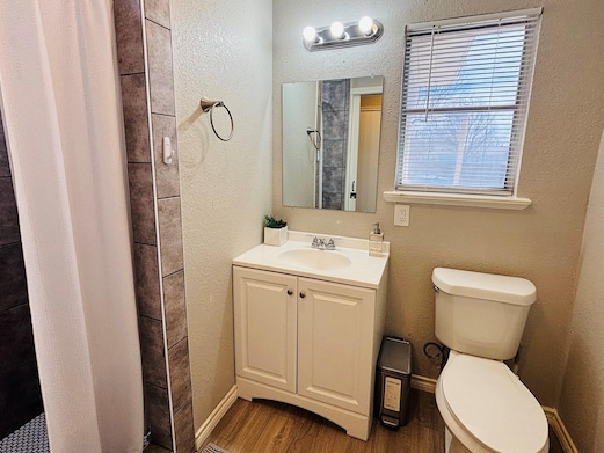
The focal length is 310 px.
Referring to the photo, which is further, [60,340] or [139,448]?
[139,448]

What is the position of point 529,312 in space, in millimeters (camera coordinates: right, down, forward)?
(1206, 450, 1630)

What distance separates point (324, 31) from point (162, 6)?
93cm

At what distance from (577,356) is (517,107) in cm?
124

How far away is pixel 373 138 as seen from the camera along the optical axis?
174cm

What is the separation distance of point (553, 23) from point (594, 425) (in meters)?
1.78

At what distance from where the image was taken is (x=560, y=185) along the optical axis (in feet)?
4.78

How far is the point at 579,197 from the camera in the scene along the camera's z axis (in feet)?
4.72

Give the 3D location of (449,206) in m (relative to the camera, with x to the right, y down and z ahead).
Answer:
(0.81, -0.11, 1.66)

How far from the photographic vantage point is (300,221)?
2.03m

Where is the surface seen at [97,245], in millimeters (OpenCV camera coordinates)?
(-736, 63, 1130)

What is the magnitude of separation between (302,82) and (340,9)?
1.45 ft

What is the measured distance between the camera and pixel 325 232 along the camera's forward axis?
1.97 meters

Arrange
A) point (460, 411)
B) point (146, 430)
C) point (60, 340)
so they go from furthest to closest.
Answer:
point (146, 430) → point (460, 411) → point (60, 340)

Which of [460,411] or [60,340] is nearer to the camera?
[60,340]

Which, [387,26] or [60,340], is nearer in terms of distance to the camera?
[60,340]

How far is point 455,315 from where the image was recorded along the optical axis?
1541mm

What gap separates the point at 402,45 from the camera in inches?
62.8

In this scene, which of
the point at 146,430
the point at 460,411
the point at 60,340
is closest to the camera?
the point at 60,340

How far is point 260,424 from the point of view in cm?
170

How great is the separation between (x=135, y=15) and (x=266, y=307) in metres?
1.37

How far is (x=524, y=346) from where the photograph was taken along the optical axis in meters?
1.68

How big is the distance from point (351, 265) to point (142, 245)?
39.3 inches
